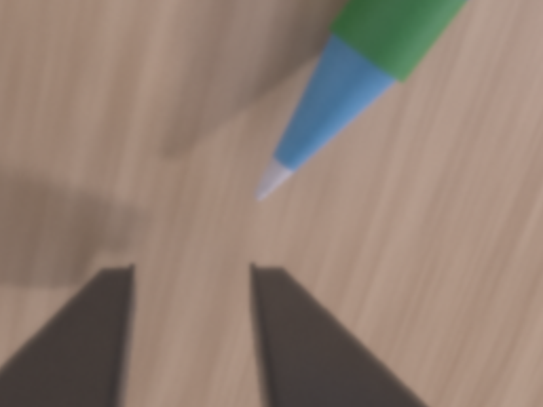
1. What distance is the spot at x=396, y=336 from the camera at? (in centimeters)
About 13.3 cm from the camera.
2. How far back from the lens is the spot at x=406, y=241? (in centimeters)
Roughly 12.4 cm from the viewpoint.
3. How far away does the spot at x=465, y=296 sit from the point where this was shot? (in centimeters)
Somewhere near 13.4 cm.
